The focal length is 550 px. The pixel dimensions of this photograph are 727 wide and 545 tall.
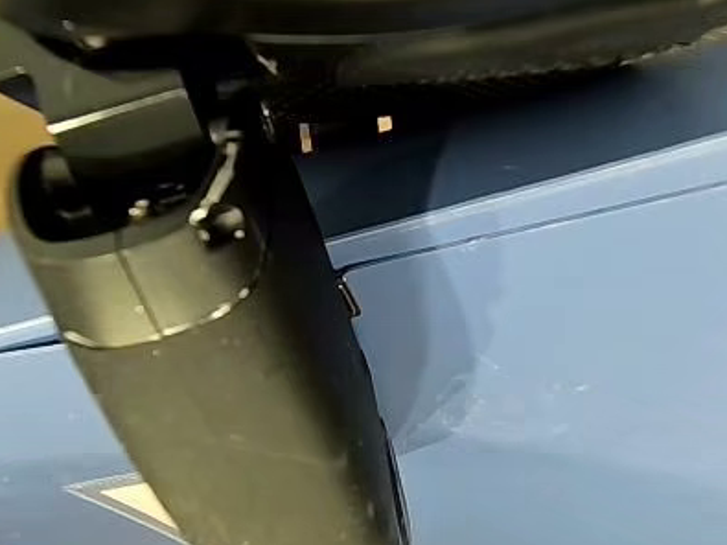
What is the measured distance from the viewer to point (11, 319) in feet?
0.296

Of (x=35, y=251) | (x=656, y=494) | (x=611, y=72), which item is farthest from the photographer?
(x=656, y=494)

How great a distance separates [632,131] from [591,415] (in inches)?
1.82

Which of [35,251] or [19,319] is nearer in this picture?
[35,251]

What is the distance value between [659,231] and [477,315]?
24 millimetres

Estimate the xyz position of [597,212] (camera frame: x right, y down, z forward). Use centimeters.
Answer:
(2.7, -0.7, 6.4)

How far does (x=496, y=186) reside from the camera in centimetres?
6.5

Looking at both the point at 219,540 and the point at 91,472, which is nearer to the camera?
the point at 219,540

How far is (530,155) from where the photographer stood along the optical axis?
2.67 inches

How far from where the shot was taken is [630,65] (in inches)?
2.90

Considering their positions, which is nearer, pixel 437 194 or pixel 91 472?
pixel 437 194

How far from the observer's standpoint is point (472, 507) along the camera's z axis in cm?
11.3

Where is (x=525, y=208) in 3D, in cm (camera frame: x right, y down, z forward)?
(1.9, -0.7, 6.5)

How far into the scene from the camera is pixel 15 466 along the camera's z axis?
120 mm

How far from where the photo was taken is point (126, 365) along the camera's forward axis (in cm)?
5.8

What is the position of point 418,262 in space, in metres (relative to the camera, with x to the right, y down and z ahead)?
(0.007, -0.001, 0.071)

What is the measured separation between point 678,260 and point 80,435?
10.8cm

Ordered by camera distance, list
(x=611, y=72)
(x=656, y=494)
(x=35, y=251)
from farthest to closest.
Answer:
(x=656, y=494)
(x=611, y=72)
(x=35, y=251)

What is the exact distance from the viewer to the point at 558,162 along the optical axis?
2.55 inches

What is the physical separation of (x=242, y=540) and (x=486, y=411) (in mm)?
42

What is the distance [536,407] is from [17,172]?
0.258 ft

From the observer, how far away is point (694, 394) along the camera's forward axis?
84 millimetres
